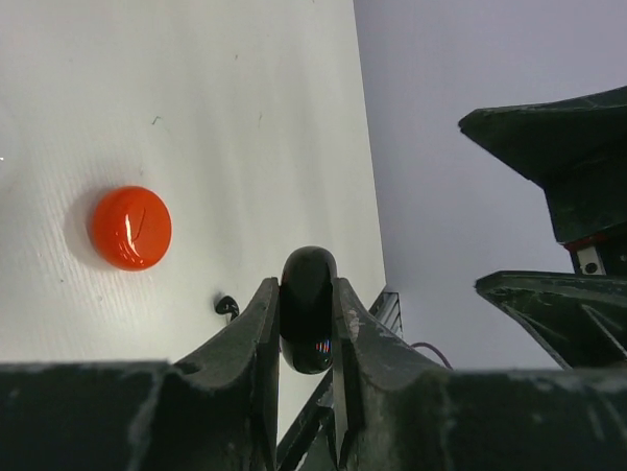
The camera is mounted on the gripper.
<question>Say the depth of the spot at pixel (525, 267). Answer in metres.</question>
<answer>Around 0.728 metres.</answer>
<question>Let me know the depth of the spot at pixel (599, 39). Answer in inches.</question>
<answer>About 23.8 inches.</answer>
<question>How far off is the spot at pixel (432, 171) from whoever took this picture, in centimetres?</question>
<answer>Maybe 75.4 centimetres.</answer>
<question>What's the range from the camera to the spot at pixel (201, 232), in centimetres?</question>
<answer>Depth: 30.5 centimetres.</answer>
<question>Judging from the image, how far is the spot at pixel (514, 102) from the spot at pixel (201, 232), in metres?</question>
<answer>That's roughly 0.597 metres.</answer>
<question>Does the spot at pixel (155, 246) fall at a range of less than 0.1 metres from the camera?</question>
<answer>No</answer>
